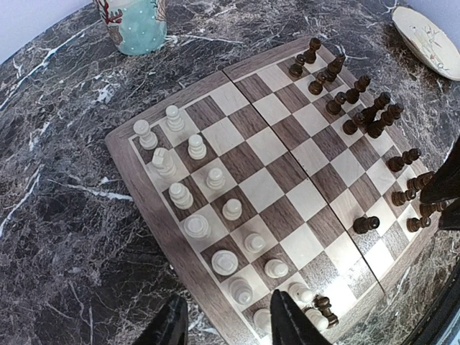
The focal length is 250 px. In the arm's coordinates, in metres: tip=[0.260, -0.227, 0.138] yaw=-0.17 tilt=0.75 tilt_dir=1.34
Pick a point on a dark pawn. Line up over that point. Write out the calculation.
Dark pawn: at (361, 84)
Spot straight below the gripper: (221, 280)
Gap right in the image ≈ 0.146 m
Gap up in the image ≈ 0.179 m
Image right, in the arm's axes = (cos(yaw), sin(yaw)) = (cos(-0.17), sin(-0.17)) = (0.986, -0.169)
Image up, in the arm's axes = (-sin(yaw), cos(yaw)) = (0.169, 0.986)
Move = gap right × image right + gap up × image up = 0.146 × (0.986, -0.169) + 0.179 × (0.169, 0.986) = (0.174, 0.152) m
Target = tip + move = (0.260, -0.227) + (0.174, 0.152) = (0.434, -0.075) m
Distance to move = √(0.174² + 0.152²) = 0.231 m
Lined up to begin with (within 0.02 m)? 0.231 ≥ 0.02, so no
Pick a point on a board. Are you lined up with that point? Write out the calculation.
Board: at (304, 177)
Spot straight below the gripper: (221, 280)
Gap right in the image ≈ 0.076 m
Gap up in the image ≈ 0.087 m
Image right, in the arm's axes = (cos(yaw), sin(yaw)) = (cos(-0.17), sin(-0.17)) = (0.986, -0.169)
Image up, in the arm's axes = (-sin(yaw), cos(yaw)) = (0.169, 0.986)
Move = gap right × image right + gap up × image up = 0.076 × (0.986, -0.169) + 0.087 × (0.169, 0.986) = (0.090, 0.073) m
Target = tip + move = (0.260, -0.227) + (0.090, 0.073) = (0.350, -0.154) m
Distance to move = √(0.090² + 0.073²) = 0.116 m
Lined up (within 0.02 m)? 0.116 ≥ 0.02, so no
